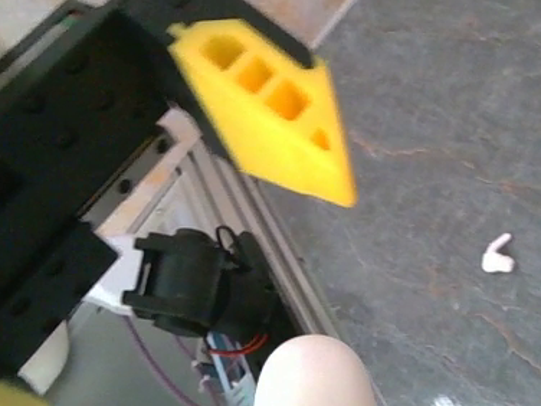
From where the camera sits, does the point at (74,356) lie nearer than the point at (371,215)? Yes or no? -> no
What's the distance from my viewpoint to the point at (530,314) in inches? -> About 14.8 inches from the camera.
Tell me: the point at (219,75) or the point at (239,174), which is nearer the camera? -> Going with the point at (219,75).
Please report the distance between the lens and the point at (346,386). In inches, please. -> Estimated at 3.5 inches.
